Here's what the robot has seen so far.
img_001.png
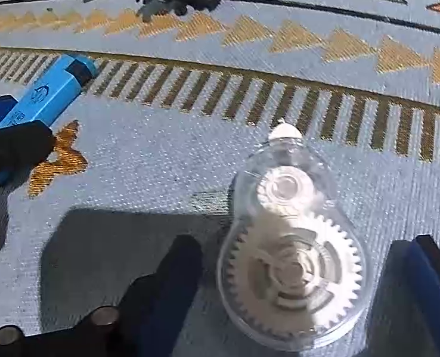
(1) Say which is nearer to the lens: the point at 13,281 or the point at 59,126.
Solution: The point at 13,281 is the nearer one.
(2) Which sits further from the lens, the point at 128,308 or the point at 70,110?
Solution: The point at 70,110 sits farther back.
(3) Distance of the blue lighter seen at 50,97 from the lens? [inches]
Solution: The camera is 6.7 in from the blue lighter seen at 50,97.
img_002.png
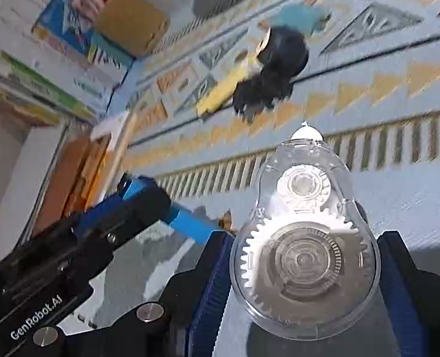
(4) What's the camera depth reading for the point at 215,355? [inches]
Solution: The depth is 8.8 in.
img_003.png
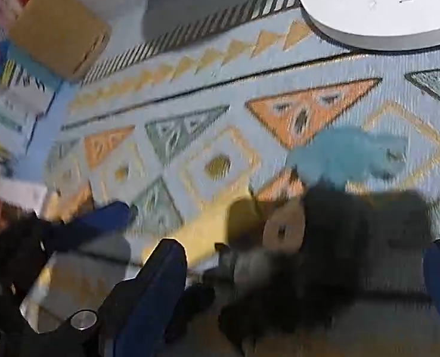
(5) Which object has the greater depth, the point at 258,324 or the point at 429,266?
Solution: It's the point at 258,324.
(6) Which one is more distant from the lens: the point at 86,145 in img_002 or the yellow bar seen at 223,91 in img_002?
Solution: The point at 86,145 in img_002 is further away.
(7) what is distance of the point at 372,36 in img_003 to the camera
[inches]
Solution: About 6.6 in from the camera.
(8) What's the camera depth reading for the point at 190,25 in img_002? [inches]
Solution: The depth is 21.1 in.
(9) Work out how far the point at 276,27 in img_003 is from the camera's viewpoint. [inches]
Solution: I'd estimate 9.6 in.
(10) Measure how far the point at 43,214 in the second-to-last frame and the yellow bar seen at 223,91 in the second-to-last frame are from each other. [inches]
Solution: roughly 15.5 in
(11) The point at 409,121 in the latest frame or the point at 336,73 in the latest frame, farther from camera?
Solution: The point at 336,73 in the latest frame is further.
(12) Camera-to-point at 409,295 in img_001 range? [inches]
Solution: Around 4.2 in.
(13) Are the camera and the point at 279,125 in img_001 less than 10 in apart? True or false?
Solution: true
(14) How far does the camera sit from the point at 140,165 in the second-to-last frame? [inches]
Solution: Maybe 16.9 in.
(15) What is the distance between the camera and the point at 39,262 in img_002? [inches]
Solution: Close to 8.6 in.
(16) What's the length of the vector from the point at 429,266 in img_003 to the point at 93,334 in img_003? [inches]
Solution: Approximately 3.9 in.
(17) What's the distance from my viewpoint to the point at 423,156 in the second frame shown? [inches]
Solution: The camera is 6.7 in from the point at 423,156 in the second frame shown.
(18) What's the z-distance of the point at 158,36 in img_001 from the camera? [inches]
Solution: 7.7 in or so.
